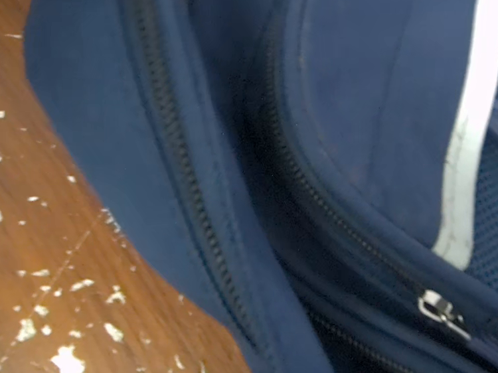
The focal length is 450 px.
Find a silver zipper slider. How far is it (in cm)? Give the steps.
Pixel: (431, 303)
Edges: (419, 297), (464, 324)
Span in the image = √((464 - 419)² + (324 - 297)²) = 52 px
Physical span ≈ 1.6 cm
Distance = focal length · physical span / span in the image = 450 · 1.6 / 52 = 13.8 cm
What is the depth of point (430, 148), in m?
0.127
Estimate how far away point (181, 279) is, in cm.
10.4
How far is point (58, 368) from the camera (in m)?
0.205
